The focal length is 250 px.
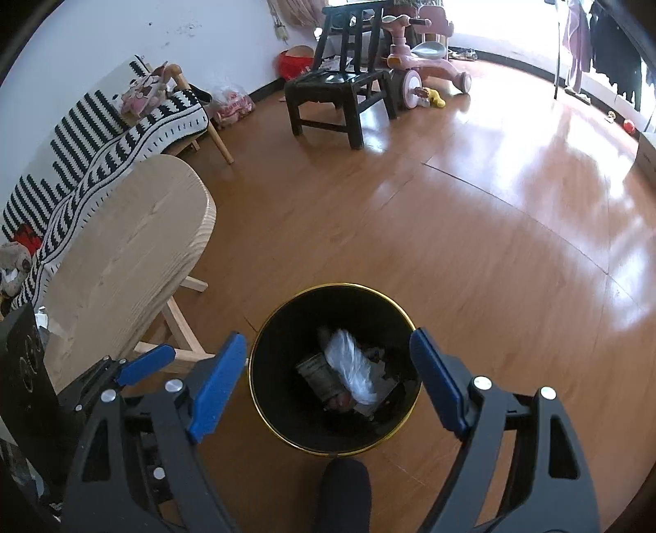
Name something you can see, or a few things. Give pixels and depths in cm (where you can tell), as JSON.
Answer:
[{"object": "black chair", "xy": [340, 90], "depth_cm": 78.1}, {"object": "light wooden oval table", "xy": [123, 254], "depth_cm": 25.6}, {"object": "sofa", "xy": [103, 135]}]

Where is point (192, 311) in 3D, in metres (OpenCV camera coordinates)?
(-0.450, 0.139, 0.736)

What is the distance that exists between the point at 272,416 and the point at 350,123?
38.65 inches

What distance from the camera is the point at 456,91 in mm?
1135

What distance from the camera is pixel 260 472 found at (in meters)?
0.45

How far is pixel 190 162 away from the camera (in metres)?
1.36

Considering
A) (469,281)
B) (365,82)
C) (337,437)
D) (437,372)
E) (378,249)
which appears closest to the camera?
(437,372)

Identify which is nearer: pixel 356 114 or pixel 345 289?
pixel 345 289

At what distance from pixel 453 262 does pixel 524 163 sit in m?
0.63

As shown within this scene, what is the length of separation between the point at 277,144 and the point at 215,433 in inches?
48.92

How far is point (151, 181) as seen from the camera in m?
0.35

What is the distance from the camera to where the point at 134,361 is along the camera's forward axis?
0.14 m

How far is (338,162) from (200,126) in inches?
25.59

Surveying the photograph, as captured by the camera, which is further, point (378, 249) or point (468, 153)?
point (468, 153)

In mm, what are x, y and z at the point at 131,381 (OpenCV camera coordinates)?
(-160, 91, 141)

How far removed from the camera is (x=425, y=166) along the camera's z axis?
2.681ft

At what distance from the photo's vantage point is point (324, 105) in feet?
4.32

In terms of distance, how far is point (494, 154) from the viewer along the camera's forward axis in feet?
2.55
